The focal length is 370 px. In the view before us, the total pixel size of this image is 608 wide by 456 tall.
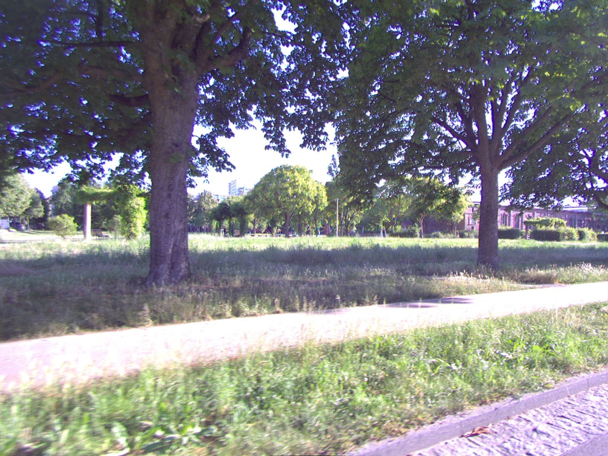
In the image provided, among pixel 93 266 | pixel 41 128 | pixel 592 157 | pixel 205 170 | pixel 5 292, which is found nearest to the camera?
pixel 5 292

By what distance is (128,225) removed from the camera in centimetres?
2520

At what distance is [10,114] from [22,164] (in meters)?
3.10

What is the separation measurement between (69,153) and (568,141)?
17.2m

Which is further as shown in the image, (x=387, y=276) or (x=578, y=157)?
(x=578, y=157)

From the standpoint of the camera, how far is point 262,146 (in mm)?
10032

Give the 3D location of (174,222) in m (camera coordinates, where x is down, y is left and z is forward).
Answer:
(-0.10, 2.45, 7.20)

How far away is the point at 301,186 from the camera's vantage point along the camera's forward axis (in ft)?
139

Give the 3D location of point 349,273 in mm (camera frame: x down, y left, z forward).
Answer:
(1096, -1145, 9473)

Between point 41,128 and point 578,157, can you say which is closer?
point 41,128

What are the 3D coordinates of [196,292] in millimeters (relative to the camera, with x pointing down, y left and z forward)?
(1084, 1884, 6623)

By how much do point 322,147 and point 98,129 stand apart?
5272 mm

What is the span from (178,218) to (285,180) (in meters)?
32.6

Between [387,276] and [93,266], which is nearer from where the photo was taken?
[387,276]

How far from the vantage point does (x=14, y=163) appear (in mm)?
9406

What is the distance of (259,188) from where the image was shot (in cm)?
4177

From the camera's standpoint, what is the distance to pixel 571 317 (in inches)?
238

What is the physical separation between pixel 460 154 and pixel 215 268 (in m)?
7.99

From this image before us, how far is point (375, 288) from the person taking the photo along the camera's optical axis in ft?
24.7

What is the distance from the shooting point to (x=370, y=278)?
29.4ft

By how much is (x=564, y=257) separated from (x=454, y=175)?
22.4 feet

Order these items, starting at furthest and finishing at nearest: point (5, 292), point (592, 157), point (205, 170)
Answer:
point (592, 157), point (205, 170), point (5, 292)

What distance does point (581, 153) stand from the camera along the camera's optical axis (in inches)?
733
